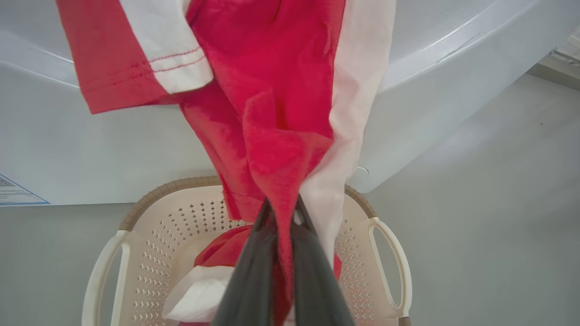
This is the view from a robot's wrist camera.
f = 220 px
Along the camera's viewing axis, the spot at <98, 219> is 13.1 inches out.
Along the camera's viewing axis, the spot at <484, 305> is 15.9 inches out.
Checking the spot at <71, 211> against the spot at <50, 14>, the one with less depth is the spot at <50, 14>.
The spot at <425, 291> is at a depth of 15.6 inches.
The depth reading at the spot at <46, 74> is 5.8 inches.
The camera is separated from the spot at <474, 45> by 6.8 inches.
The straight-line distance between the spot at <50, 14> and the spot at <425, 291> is 23.0 inches.
